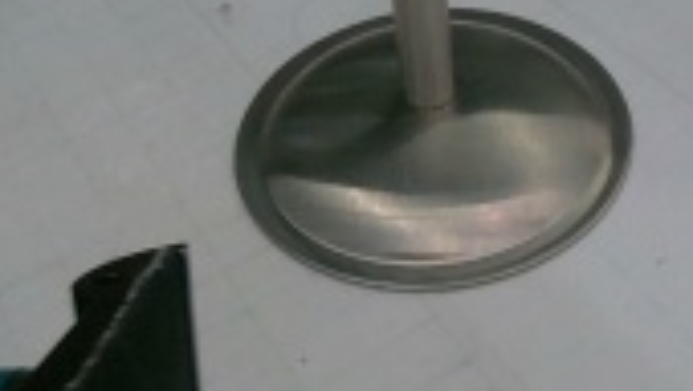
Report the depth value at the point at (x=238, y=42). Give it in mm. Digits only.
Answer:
391
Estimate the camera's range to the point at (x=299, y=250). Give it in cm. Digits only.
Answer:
30.3
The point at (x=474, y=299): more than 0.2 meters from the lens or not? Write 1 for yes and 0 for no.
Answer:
1
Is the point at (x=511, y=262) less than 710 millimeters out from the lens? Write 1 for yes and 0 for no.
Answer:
1
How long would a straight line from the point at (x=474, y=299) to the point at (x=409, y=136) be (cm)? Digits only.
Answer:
7.1
